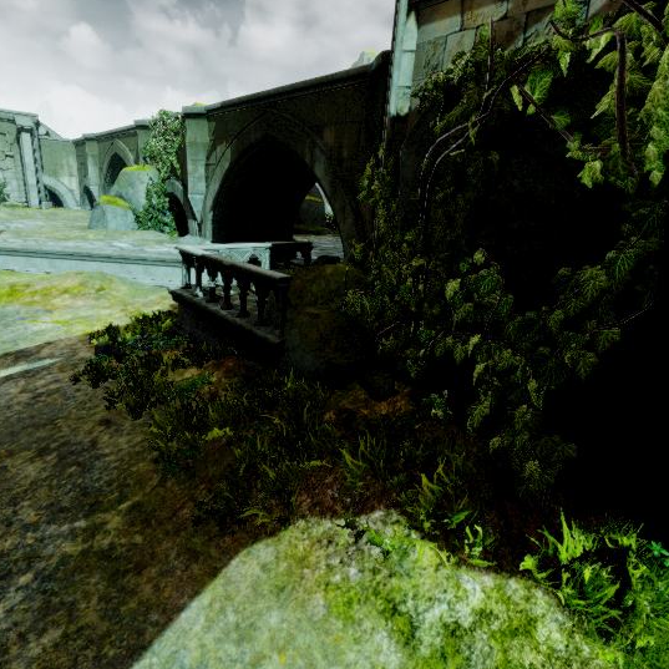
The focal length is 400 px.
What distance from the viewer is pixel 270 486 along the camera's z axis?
3990 mm

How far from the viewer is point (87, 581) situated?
3368 mm

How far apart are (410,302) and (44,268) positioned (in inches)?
519

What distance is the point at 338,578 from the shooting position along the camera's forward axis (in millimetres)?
3383

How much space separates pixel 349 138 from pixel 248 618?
9399 mm

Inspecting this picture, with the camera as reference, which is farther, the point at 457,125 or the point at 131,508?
the point at 457,125

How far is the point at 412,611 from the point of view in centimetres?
318

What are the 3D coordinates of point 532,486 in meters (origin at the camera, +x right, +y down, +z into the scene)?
(1.74, 1.33, 3.72)

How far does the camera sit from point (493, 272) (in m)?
3.80

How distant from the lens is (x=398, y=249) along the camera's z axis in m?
5.22

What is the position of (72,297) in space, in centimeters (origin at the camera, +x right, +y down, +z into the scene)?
(-757, -110, 1109)

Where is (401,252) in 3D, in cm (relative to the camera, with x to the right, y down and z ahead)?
(86, -108, 514)

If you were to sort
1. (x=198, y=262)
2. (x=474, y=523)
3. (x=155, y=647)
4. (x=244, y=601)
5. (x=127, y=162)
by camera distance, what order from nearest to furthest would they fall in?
(x=155, y=647) → (x=244, y=601) → (x=474, y=523) → (x=198, y=262) → (x=127, y=162)

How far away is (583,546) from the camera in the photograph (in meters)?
3.54

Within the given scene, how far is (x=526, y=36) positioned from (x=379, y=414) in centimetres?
450

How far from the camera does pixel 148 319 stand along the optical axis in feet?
28.8

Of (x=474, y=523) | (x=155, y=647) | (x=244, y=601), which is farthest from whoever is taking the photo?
(x=474, y=523)

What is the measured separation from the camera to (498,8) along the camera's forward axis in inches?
175

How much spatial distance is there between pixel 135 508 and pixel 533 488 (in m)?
3.79

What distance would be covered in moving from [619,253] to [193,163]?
1483cm

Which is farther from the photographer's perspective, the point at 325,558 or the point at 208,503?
the point at 208,503

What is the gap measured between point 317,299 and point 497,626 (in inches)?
180

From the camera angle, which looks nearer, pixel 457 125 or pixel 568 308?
pixel 568 308
